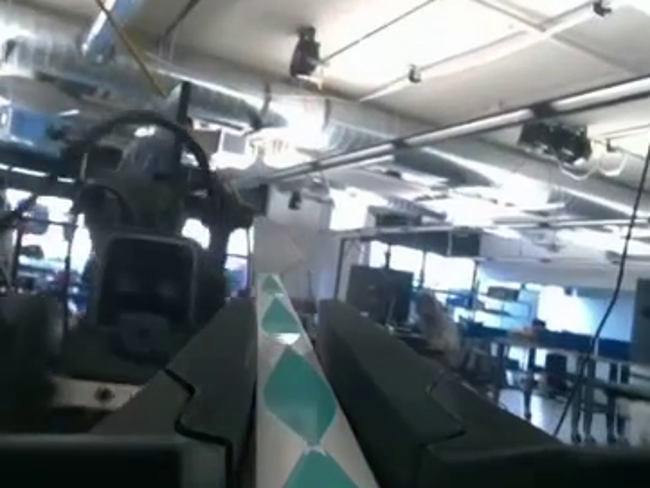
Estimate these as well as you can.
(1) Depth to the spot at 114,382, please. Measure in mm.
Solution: It's roughly 220mm from the lens.
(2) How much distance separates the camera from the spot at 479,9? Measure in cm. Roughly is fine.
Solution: 362cm, roughly.
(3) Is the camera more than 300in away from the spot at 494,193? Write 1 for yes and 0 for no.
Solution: 0
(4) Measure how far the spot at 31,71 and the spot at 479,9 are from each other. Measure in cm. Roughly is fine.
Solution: Approximately 330cm.
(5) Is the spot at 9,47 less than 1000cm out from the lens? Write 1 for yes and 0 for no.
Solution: 1
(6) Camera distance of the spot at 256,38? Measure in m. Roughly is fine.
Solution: Around 4.26m.
